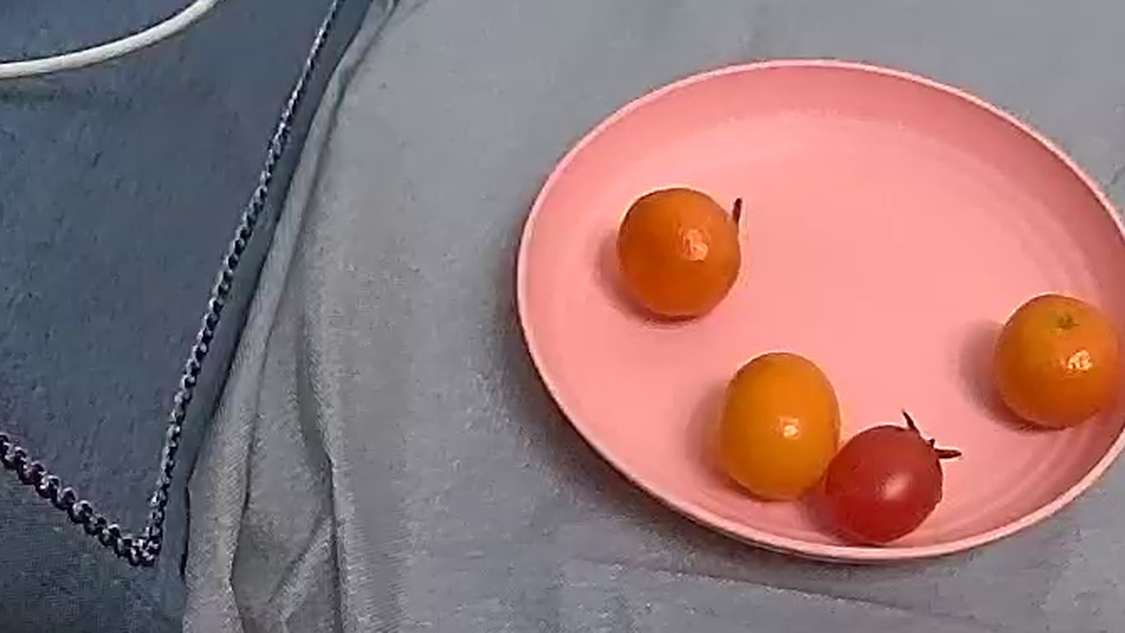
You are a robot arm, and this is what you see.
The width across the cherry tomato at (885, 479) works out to 3.1 centimeters.
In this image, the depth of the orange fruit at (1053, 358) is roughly 33.8 centimeters.
